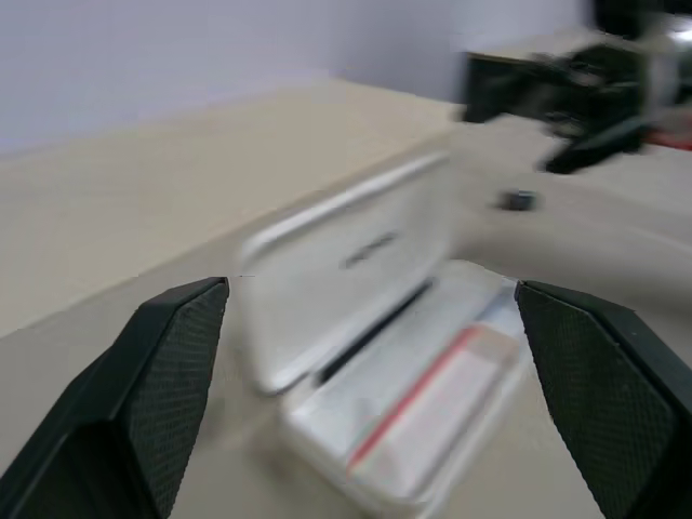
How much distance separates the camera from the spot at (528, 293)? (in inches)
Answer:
3.8 in or so.
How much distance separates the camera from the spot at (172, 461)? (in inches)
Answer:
2.8 in or so.
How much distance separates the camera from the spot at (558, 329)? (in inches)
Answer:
3.3 in or so.
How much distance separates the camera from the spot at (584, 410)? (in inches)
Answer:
2.9 in or so.
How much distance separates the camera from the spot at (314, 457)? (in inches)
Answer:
8.3 in or so.
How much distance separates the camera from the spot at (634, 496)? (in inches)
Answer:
2.5 in or so.
